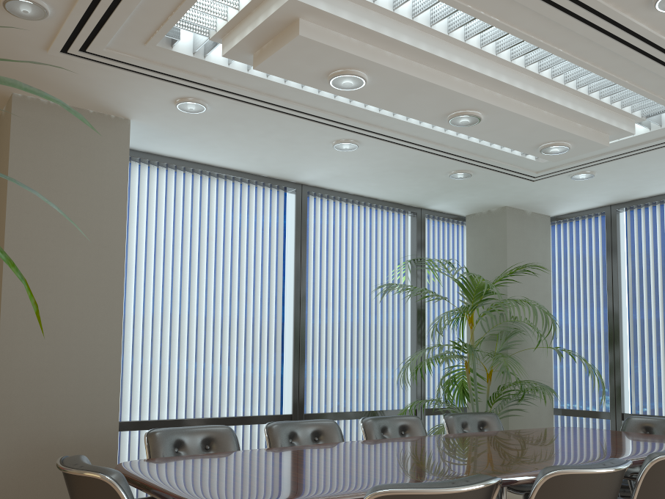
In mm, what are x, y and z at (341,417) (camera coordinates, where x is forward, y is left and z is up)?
(6411, -89, -1699)

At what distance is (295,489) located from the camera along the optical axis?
2.60 meters

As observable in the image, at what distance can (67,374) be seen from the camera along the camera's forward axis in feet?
14.2

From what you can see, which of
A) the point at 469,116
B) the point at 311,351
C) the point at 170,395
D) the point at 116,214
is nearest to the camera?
the point at 469,116

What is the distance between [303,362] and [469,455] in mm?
2775

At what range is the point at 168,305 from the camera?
561 centimetres

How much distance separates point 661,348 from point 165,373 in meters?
4.97

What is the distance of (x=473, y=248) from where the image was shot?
7.61 meters

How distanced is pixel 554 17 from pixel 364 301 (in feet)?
13.2

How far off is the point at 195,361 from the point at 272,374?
2.60 ft

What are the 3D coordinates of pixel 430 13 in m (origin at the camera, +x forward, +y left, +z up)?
(3.54, -0.52, 1.24)

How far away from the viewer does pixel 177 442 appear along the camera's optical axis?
394 centimetres

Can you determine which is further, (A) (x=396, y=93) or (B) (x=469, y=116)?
(B) (x=469, y=116)

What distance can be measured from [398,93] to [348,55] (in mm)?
556

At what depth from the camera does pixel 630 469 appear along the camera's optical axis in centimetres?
518

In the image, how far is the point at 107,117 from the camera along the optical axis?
476 centimetres

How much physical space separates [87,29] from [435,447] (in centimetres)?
314

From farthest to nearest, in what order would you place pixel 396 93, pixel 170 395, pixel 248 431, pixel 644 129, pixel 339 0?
1. pixel 248 431
2. pixel 170 395
3. pixel 644 129
4. pixel 396 93
5. pixel 339 0

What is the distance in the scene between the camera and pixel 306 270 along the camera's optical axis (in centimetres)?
657

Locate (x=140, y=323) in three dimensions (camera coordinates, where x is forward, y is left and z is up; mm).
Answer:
(5449, 1632, -626)

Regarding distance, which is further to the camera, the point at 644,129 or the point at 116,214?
the point at 644,129

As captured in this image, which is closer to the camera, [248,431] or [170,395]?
[170,395]

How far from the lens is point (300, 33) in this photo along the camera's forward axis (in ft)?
10.7
